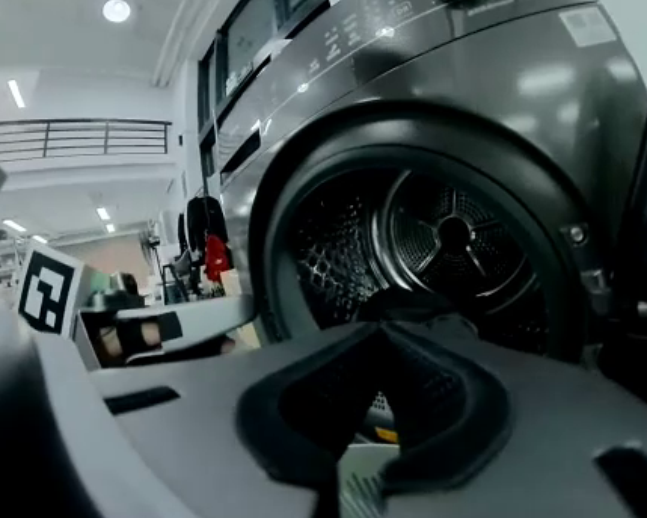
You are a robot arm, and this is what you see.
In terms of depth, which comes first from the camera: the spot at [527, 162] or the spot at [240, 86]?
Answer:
spot at [527, 162]
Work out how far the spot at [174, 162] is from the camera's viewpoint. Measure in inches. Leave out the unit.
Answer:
170.1
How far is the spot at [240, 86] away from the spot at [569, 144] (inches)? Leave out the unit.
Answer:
130.9
